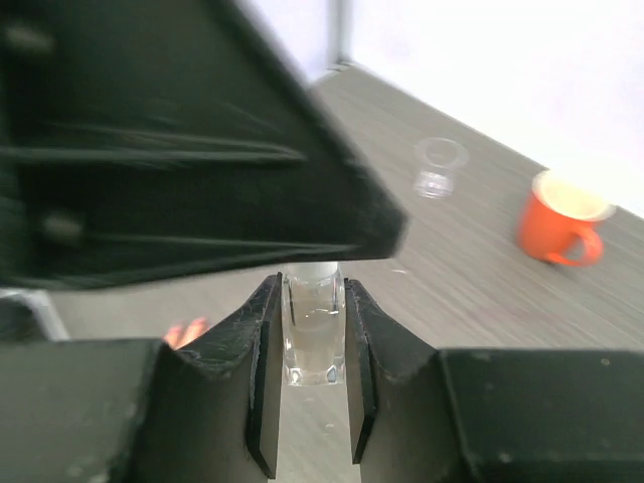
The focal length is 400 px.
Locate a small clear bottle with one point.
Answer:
(314, 326)

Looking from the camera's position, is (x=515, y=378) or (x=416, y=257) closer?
(x=515, y=378)

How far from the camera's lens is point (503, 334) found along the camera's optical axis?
18.42 inches

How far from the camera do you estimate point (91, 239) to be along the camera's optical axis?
0.074 metres

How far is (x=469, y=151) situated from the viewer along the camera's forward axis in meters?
0.672

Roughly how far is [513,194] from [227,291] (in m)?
0.451

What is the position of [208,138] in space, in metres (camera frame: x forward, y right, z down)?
(0.075, -0.022, -0.020)

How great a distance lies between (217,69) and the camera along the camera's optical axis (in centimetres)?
7.0

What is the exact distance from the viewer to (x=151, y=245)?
0.078 meters

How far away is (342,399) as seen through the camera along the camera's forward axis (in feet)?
1.401

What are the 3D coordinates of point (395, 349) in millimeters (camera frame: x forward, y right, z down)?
(78, 14, 22)

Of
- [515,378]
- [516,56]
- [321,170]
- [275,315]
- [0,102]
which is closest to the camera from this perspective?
[515,378]

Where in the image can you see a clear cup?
(440, 166)

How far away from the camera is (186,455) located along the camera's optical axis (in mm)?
51

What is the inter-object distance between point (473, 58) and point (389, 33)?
0.622 ft

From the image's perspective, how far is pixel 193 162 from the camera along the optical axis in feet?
0.248

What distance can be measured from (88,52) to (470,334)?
480 mm

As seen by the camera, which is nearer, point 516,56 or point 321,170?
point 321,170

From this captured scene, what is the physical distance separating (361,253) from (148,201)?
0.049 meters
